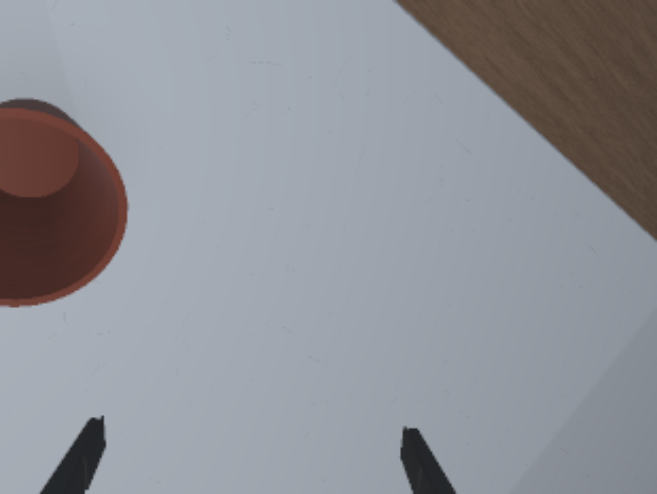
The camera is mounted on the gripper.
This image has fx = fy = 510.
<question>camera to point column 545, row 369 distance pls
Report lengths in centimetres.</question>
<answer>48.8</answer>
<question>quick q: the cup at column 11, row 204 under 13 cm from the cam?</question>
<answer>no</answer>
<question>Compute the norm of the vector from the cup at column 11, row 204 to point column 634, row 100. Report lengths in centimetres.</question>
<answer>186.3</answer>
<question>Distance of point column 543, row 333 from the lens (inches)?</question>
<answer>18.2</answer>
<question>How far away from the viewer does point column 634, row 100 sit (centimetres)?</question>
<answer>167.9</answer>
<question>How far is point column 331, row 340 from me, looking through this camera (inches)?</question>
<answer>13.9</answer>
